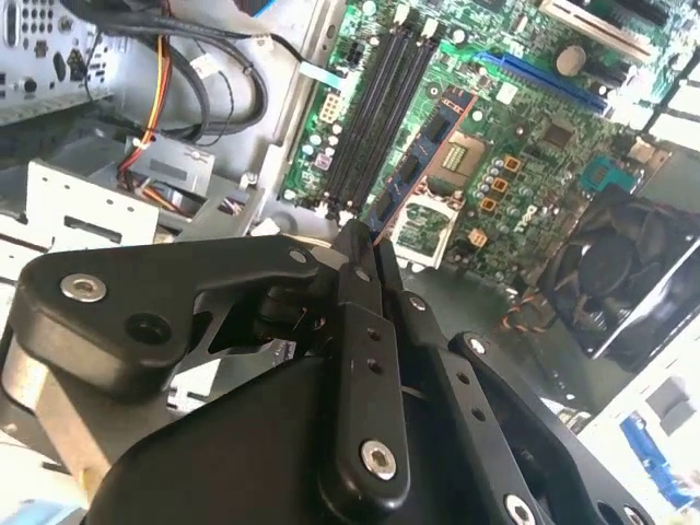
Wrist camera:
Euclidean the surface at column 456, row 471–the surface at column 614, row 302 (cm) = 24.4
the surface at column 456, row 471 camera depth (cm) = 7.0
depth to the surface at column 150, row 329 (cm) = 7.0
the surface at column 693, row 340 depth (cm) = 23.7
